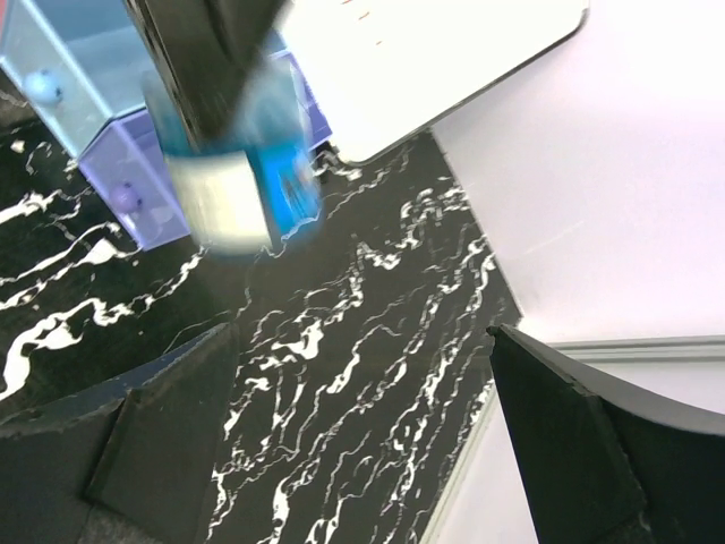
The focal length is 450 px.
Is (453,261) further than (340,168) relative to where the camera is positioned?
Yes

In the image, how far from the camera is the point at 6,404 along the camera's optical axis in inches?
10.09

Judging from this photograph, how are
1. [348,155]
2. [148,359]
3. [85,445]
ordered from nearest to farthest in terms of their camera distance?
[85,445] < [148,359] < [348,155]

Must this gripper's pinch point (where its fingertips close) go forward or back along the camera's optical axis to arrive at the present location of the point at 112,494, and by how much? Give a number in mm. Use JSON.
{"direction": "back", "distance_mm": 72}

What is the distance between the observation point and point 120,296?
1.010 feet

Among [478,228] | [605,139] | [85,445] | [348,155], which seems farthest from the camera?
[478,228]

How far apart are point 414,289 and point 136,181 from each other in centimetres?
34.1

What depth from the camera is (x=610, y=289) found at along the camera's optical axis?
618 mm

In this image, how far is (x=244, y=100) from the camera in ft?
0.488

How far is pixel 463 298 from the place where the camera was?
609 millimetres

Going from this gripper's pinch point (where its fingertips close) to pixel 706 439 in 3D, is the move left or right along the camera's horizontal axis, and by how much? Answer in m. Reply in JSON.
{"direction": "right", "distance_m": 0.044}

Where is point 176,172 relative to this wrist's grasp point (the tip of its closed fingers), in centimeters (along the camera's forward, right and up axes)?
(1.5, -6.9, 5.8)

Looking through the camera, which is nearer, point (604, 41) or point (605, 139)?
point (604, 41)

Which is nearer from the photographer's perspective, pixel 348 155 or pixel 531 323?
pixel 348 155

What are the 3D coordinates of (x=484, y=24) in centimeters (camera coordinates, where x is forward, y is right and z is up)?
(43.9, 11.7, 25.2)

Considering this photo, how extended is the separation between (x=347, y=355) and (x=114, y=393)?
14.33 inches

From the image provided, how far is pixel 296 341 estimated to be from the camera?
40.6cm

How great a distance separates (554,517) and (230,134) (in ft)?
0.487

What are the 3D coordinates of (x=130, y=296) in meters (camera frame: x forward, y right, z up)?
(0.313, -0.167, -0.014)

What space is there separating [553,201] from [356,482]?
42.6 centimetres

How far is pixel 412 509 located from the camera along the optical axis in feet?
1.571

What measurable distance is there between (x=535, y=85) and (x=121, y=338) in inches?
19.74

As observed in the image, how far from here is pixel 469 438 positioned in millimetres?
572

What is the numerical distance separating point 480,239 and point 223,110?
0.562 metres

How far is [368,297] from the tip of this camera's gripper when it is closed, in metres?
0.332

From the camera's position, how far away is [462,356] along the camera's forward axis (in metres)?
0.589

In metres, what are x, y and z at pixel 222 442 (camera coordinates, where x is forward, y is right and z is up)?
(0.343, -0.112, -0.129)
